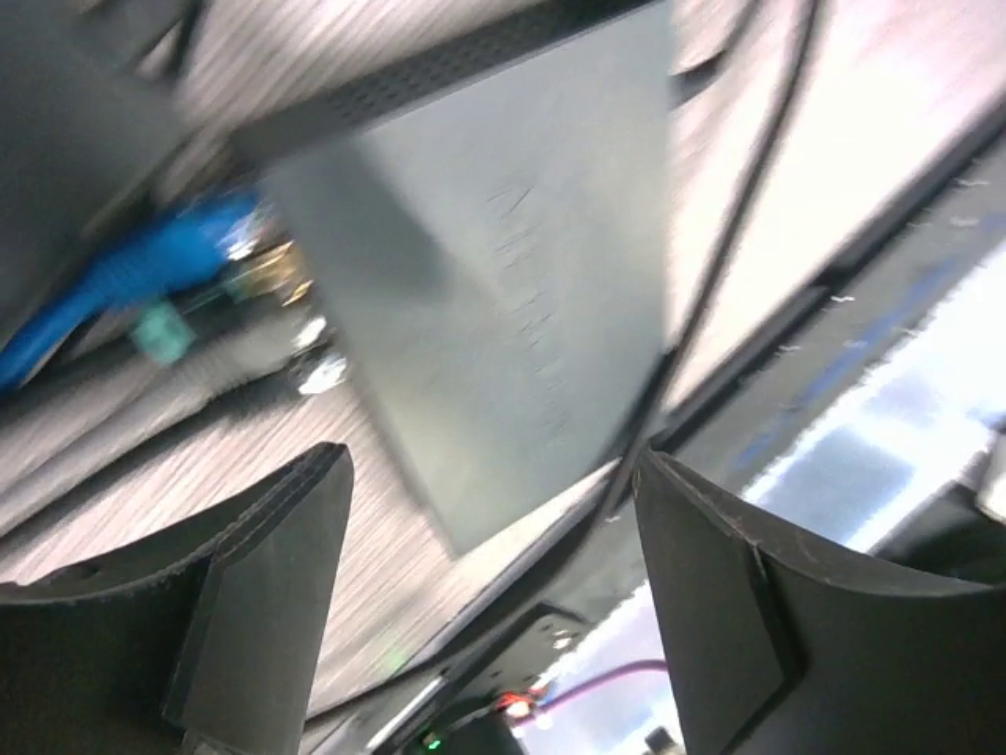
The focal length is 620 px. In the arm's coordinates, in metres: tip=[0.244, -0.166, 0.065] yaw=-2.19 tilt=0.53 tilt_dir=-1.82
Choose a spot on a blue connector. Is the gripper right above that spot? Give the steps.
Blue connector: at (173, 255)
Going straight down, the gripper lands at: (434, 380)
Error right in the picture ≈ -0.052 m
Error up in the picture ≈ 0.050 m
Picture right, in the arm's axes = (cos(yaw), sin(yaw)) = (cos(-2.19), sin(-2.19)) = (-0.580, -0.814)
Picture up, in the arm's axes = (-sin(yaw), cos(yaw)) = (0.814, -0.580)
Move = error right × picture right + error up × picture up = -0.052 × (-0.580, -0.814) + 0.050 × (0.814, -0.580) = (0.071, 0.013) m
Target = tip + move = (0.244, -0.166) + (0.071, 0.013) = (0.315, -0.153) m
Distance to move = √(0.071² + 0.013²) = 0.072 m
Lined up (within 0.02 m)? 0.072 ≥ 0.02, so no
